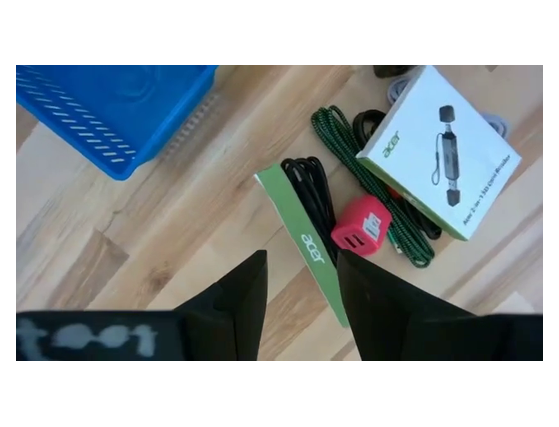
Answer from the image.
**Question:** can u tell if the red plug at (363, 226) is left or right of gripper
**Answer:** right

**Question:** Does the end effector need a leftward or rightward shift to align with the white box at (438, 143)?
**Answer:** right

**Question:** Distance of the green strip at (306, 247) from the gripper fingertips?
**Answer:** around 5.7 centimetres

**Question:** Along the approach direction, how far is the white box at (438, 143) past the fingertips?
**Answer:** around 11.1 centimetres

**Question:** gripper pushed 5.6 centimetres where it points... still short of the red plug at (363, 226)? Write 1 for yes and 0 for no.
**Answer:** 1

